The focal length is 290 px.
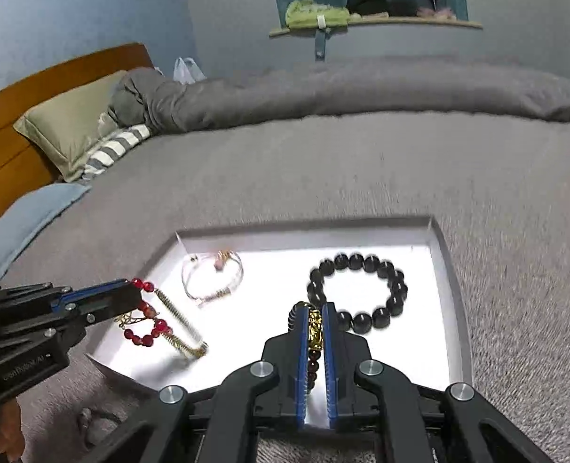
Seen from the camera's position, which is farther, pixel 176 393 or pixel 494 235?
pixel 494 235

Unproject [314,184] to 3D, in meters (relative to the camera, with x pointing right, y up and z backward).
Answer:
(0.043, 0.070, -0.420)

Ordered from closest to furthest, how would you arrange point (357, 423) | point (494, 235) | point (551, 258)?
point (357, 423)
point (551, 258)
point (494, 235)

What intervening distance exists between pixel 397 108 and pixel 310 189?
42.1cm

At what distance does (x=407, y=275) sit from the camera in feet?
0.76

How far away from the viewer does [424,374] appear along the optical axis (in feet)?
0.51

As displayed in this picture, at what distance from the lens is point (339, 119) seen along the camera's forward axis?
673 mm

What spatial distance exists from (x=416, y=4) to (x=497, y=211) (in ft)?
8.55

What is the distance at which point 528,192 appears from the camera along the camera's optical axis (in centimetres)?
28.4

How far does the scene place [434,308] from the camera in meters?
0.20

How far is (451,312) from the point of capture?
17.1 cm

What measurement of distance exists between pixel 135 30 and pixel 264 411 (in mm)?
2152

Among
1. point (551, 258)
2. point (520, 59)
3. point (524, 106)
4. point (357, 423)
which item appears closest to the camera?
point (357, 423)

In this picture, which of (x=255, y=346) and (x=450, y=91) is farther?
(x=450, y=91)

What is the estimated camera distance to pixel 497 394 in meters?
0.12

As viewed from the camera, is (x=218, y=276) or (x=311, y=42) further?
(x=311, y=42)

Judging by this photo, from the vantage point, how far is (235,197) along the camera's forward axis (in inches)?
17.49

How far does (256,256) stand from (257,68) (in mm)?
2225

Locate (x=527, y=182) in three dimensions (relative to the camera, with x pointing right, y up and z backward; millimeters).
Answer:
(345, 76, -303)

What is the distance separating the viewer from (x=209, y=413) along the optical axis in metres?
0.06

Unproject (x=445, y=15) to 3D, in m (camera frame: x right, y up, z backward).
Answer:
(1.152, 1.667, -1.482)

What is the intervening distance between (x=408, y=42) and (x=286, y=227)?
2.12 meters

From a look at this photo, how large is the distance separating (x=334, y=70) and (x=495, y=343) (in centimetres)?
82.9
